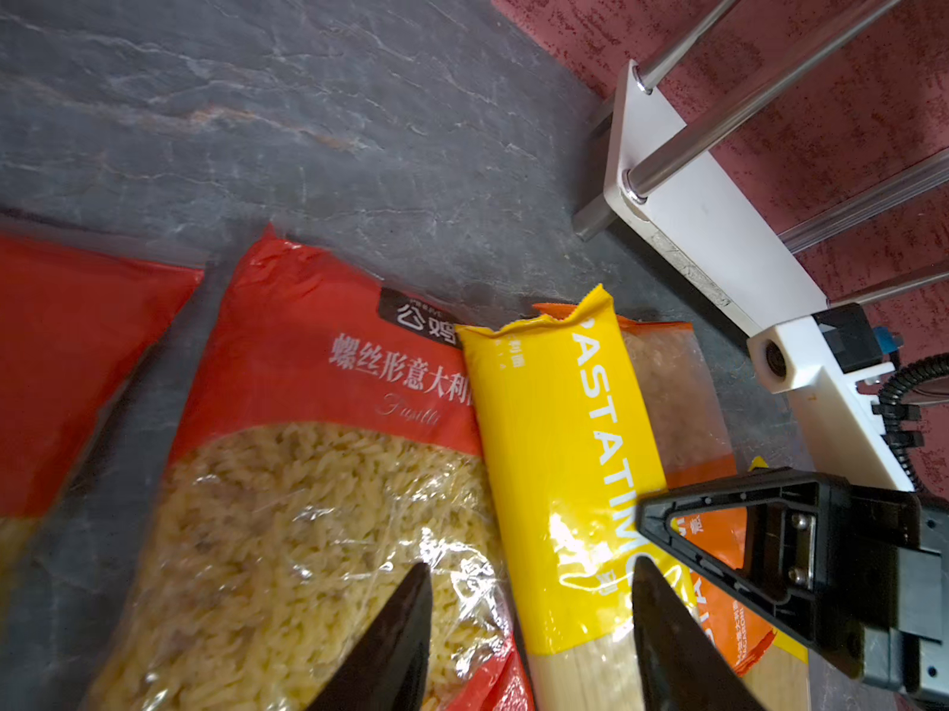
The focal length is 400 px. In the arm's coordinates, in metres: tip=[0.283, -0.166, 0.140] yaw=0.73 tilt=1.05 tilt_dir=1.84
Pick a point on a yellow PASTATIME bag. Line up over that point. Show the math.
Yellow PASTATIME bag: pixel (562, 413)
Spot straight below the gripper: (385, 569)
Gap right in the picture ≈ 0.064 m
Gap up in the picture ≈ 0.062 m
Picture right, in the arm's axes = (cos(yaw), sin(yaw)) = (cos(0.73), sin(0.73)) = (0.745, 0.667)
Picture up, in the arm's axes = (-sin(yaw), cos(yaw)) = (-0.667, 0.745)
Move = gap right * picture right + gap up * picture up = 0.064 * (0.745, 0.667) + 0.062 * (-0.667, 0.745) = (0.006, 0.089) m
Goal = tip + move = (0.283, -0.166) + (0.006, 0.089) = (0.289, -0.077) m
Length of the move = sqrt(0.006^2 + 0.089^2) = 0.089 m
Already lined up (within 0.02 m)? 0.089 >= 0.02, so no
